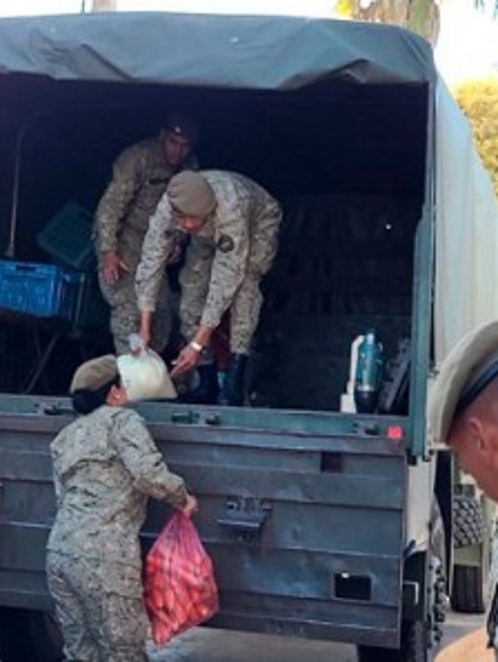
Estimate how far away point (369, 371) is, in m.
5.527
